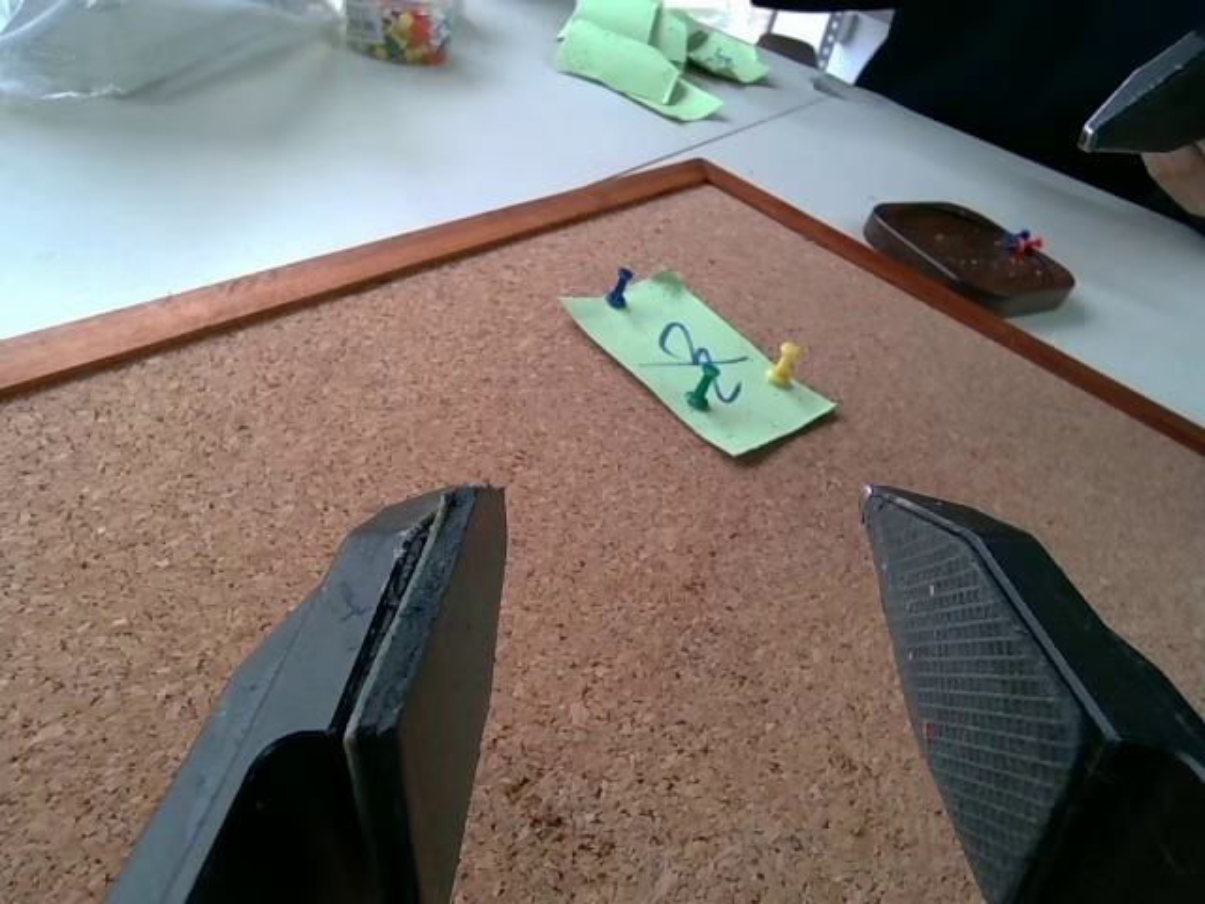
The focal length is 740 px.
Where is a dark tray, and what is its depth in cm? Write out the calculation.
Position in the image: (921, 240)
Endpoints: (870, 214), (1069, 296)
Apparent span = √((1069 − 870)² + (296 − 214)²) = 215 px
Actual span ≈ 10.4 cm
Depth = focal length × actual span ÷ apparent span = 740 × 10.4 ÷ 215 = 35.8 cm
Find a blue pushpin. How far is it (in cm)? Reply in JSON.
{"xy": [618, 290], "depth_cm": 25.2}
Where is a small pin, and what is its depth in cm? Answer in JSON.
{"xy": [1017, 240], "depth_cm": 37.0}
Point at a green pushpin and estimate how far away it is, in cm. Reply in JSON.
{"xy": [703, 390], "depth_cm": 22.1}
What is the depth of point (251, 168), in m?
0.270
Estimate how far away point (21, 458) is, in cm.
15.6
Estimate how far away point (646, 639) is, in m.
0.159
